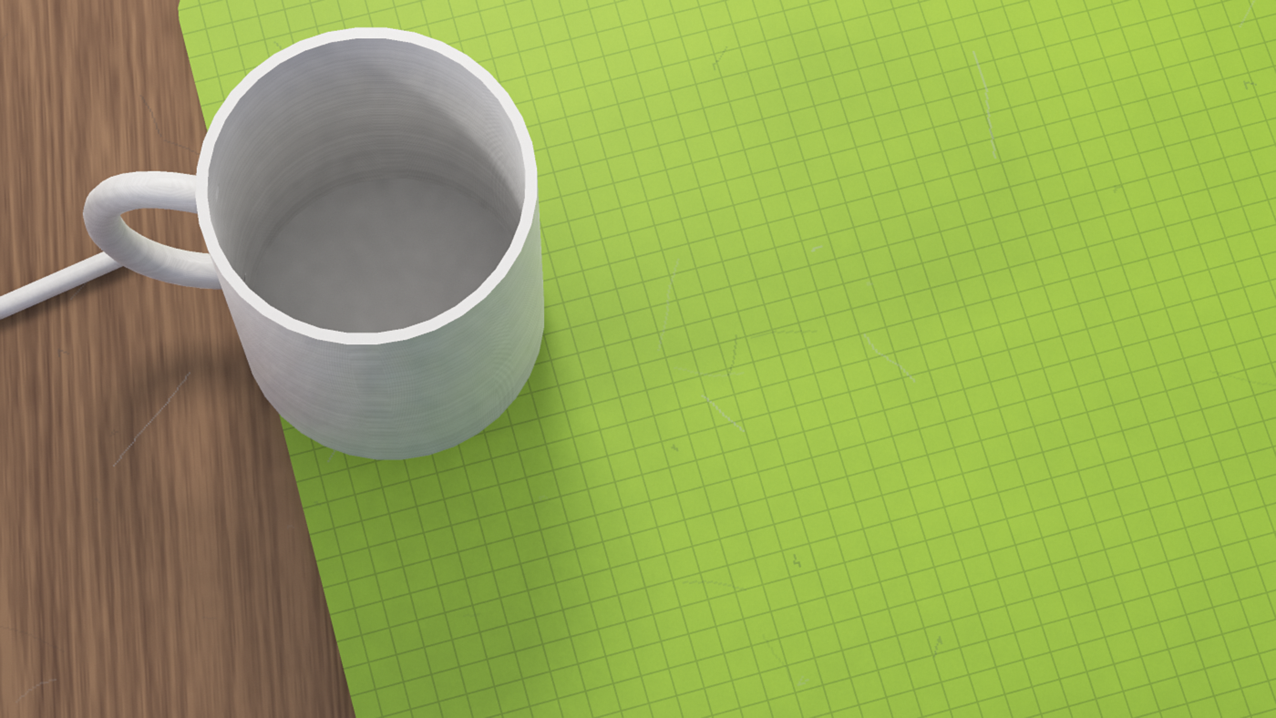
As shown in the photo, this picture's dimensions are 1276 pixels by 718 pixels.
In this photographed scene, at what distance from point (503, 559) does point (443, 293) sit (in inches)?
3.17

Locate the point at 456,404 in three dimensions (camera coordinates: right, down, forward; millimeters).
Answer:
(-50, 12, 820)

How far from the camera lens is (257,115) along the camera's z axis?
0.794 metres

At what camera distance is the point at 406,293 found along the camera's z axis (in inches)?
34.01

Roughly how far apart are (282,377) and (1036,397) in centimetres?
21.8

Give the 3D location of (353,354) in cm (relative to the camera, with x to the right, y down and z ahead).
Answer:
(-7.3, -0.1, 76.3)

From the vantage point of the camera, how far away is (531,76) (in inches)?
35.06

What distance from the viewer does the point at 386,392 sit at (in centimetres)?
79.2

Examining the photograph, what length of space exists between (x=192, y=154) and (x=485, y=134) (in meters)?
0.115

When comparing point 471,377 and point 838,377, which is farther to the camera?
point 838,377

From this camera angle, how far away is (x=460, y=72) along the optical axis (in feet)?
2.575

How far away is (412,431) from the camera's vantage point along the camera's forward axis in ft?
2.719

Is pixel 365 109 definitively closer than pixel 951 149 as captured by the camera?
Yes

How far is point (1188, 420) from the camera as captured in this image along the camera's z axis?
859 mm

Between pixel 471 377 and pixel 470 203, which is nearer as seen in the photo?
pixel 471 377

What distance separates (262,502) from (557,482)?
0.277ft

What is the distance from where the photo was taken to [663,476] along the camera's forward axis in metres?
0.852

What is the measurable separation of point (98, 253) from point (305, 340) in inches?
5.25

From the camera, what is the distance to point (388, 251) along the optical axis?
868 millimetres

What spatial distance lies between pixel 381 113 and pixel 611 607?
0.153m

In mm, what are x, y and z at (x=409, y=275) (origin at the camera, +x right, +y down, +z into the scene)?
(-66, -24, 866)
